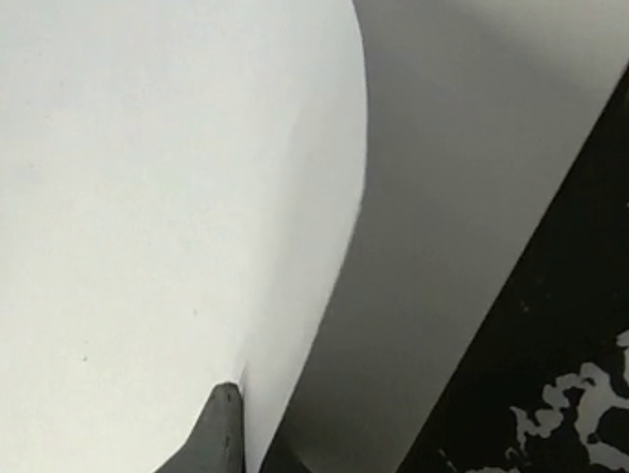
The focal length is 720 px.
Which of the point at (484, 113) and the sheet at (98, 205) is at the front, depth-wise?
The point at (484, 113)
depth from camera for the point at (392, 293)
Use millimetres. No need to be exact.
~116mm
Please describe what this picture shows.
A grey gripper finger is positioned at the curved edge of a white, paper-like sheet, with a shaded pale surface beneath it and a black surface bearing an irregular light pattern at the right.
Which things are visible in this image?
A white, paper-like sheet, a shaded pale surface, a grey gripper finger and a black surface with a light pattern are visible.
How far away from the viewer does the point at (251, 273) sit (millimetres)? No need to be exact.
~141mm
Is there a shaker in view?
No, there is no shaker in view.
